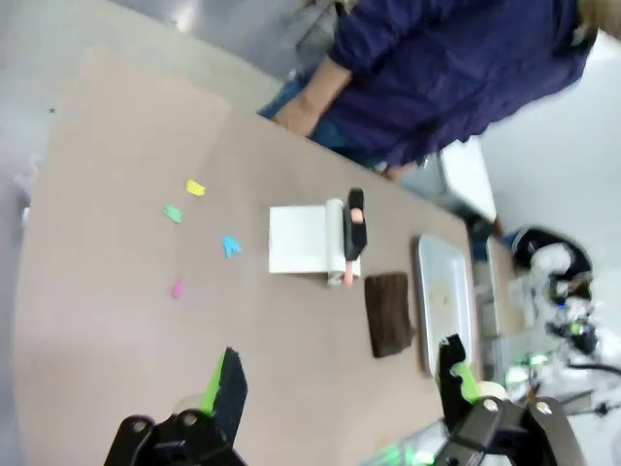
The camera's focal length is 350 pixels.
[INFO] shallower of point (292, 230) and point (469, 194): point (292, 230)
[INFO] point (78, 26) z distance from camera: 109 cm
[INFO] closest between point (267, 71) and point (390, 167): point (390, 167)
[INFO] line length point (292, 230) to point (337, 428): 34 cm
